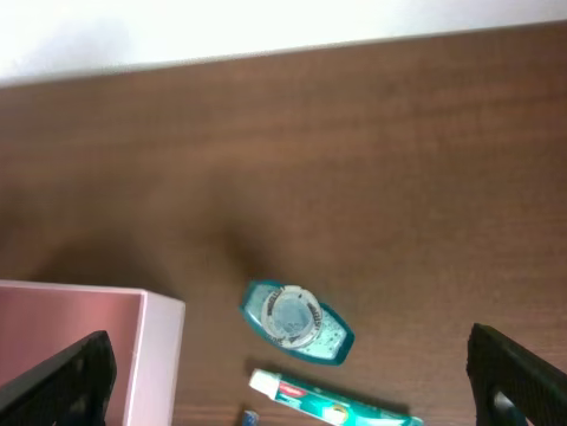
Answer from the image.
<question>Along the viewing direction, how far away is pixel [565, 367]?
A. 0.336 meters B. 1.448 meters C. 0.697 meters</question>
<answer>A</answer>
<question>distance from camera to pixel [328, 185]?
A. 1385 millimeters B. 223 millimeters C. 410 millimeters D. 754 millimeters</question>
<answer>C</answer>
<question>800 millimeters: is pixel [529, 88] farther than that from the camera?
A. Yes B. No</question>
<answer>B</answer>
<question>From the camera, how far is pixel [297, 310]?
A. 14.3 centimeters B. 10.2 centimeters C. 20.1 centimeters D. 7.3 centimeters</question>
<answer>C</answer>
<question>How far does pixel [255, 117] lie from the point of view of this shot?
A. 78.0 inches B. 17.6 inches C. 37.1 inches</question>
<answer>B</answer>
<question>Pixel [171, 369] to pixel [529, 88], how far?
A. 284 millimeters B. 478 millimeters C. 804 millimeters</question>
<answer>B</answer>
